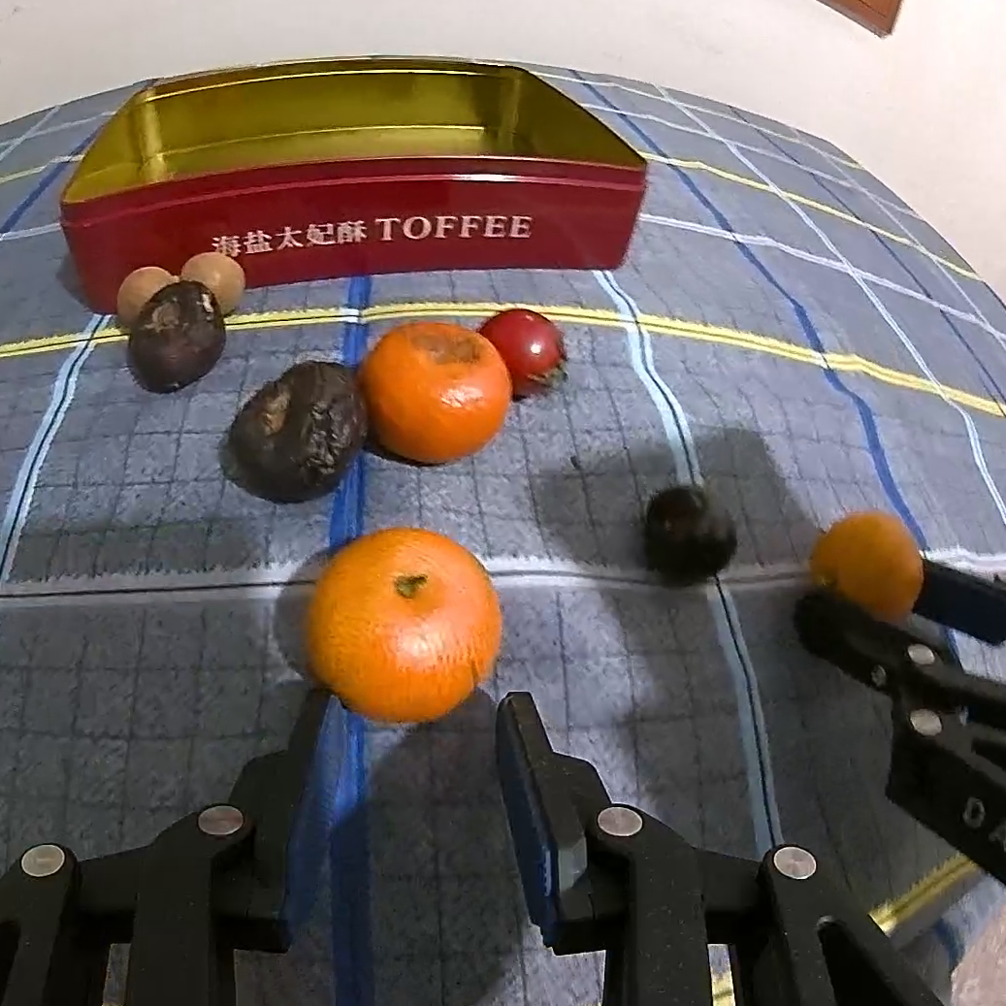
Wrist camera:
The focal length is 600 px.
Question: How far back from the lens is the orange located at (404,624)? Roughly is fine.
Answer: Estimated at 11 cm.

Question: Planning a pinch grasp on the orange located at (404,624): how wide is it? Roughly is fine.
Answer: That'd be about 4 cm.

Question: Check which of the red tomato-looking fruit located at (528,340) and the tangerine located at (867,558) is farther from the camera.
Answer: The red tomato-looking fruit is further away.

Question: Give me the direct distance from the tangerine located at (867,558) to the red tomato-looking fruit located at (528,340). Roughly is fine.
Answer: That's roughly 12 cm.

